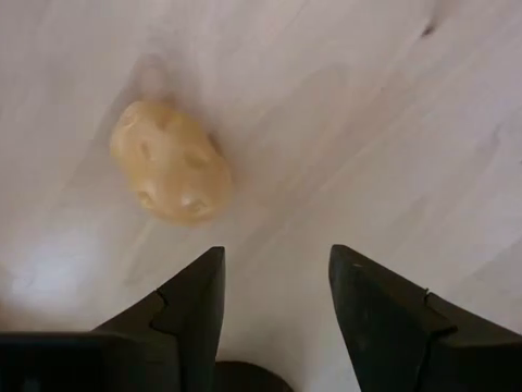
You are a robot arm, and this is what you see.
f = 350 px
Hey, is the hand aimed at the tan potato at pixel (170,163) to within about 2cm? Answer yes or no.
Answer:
no
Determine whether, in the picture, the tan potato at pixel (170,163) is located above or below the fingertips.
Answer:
above
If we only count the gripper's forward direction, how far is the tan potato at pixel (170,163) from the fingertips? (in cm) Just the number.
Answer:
3.9
